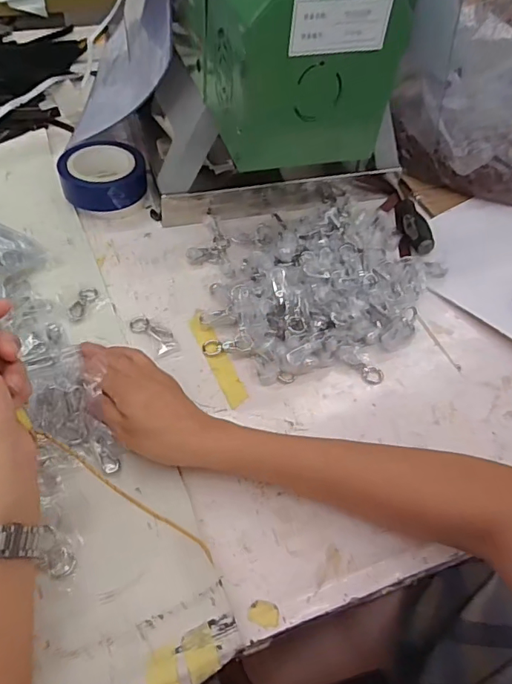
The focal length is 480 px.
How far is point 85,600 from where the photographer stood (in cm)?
36.9

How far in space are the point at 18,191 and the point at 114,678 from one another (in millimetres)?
656

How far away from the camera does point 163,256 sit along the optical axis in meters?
0.654

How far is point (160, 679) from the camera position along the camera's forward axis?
1.101 ft

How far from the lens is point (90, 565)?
0.385 meters

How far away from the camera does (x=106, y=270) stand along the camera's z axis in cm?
62.5

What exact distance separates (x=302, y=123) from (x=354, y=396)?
0.282 meters

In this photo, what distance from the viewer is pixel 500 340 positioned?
0.606 m

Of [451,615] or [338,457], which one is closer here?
[338,457]

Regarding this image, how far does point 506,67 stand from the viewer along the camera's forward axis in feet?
2.110

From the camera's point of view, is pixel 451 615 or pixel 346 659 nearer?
pixel 451 615

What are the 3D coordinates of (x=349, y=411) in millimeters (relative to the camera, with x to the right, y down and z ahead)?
(100, 77, 516)

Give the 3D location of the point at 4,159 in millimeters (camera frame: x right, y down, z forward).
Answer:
(-388, -278, 743)

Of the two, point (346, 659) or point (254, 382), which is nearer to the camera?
point (254, 382)

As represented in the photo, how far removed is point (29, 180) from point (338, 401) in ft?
1.891

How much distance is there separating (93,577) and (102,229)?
0.468 m

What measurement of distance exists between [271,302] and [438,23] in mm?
353

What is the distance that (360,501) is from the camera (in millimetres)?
388

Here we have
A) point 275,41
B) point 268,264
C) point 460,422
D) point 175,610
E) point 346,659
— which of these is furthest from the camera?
point 346,659

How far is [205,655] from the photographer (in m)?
0.345

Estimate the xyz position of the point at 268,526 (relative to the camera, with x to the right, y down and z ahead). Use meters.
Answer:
(0.011, 0.168, 0.423)

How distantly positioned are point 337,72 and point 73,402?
0.390m

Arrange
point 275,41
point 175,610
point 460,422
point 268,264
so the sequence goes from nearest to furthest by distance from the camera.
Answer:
point 175,610 → point 275,41 → point 460,422 → point 268,264
